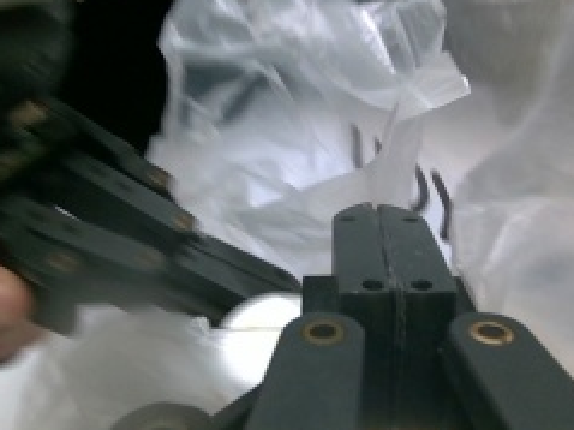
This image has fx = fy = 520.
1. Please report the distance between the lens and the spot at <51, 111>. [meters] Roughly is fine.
0.19 meters
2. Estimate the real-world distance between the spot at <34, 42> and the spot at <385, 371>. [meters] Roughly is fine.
0.14 meters
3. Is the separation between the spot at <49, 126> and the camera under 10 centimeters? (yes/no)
no
